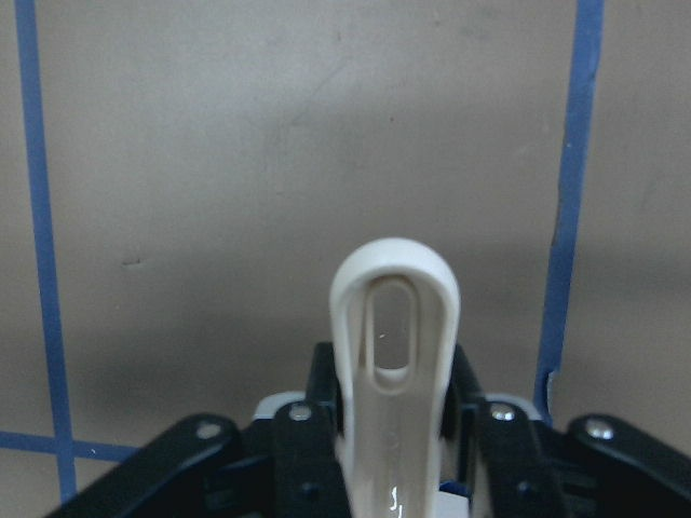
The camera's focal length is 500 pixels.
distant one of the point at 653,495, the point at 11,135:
The point at 11,135.
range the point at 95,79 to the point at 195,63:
51 mm.
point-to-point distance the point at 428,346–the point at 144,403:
195 mm.
